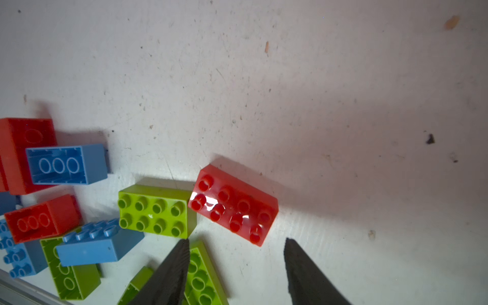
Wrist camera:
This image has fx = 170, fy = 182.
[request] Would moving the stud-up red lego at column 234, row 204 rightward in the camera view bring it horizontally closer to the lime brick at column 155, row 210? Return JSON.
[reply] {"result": "no"}
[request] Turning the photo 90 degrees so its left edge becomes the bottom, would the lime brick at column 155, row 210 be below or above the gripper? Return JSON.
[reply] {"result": "below"}
